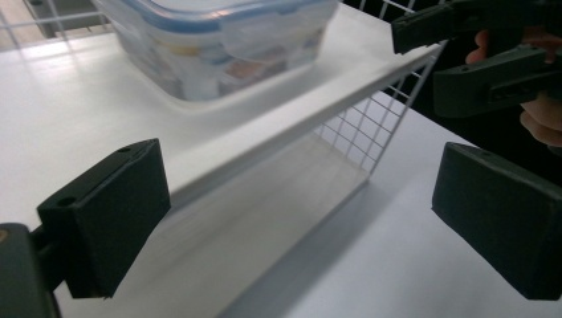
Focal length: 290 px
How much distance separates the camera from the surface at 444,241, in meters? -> It's about 0.353 m away.
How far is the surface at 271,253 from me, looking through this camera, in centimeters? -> 30.1 cm.
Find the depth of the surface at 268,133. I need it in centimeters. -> The camera is 16.5 cm from the surface at 268,133.
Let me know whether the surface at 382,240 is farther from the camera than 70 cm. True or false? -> False
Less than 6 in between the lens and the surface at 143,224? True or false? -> True
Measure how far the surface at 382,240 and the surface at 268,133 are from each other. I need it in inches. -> approx 9.7 in
